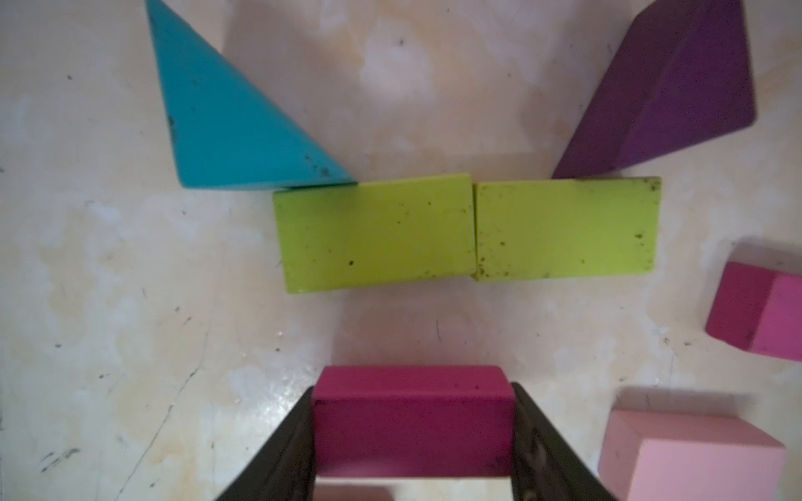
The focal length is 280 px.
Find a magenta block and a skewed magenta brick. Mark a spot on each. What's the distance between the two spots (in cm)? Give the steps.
Magenta block: pixel (675, 92), depth: about 7.3 cm
Skewed magenta brick: pixel (402, 421), depth: about 8.2 cm
Offset across the image: about 11.0 cm
Depth offset = 8.2 - 7.3 = 0.9 cm
Straight-line distance = sqrt(offset across the image^2 + depth offset^2) = sqrt(11.0^2 + 0.9^2) = 11.0 cm
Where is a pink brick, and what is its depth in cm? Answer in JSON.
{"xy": [669, 456], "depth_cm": 10.5}
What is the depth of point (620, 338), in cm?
11.3
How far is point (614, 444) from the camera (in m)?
0.11
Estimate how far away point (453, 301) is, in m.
0.10
